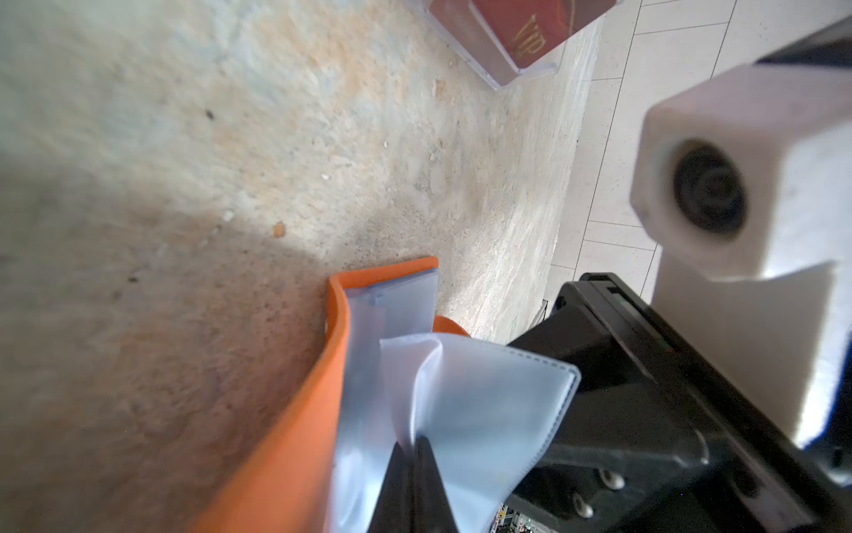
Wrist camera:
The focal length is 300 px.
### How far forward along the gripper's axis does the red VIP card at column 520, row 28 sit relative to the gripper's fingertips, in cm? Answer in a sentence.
The remaining forward travel before the fingers are even with the red VIP card at column 520, row 28 is 9.3 centimeters.

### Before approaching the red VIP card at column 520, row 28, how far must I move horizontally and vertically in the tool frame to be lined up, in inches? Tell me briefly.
It's 1.9 inches right and 4.8 inches up.

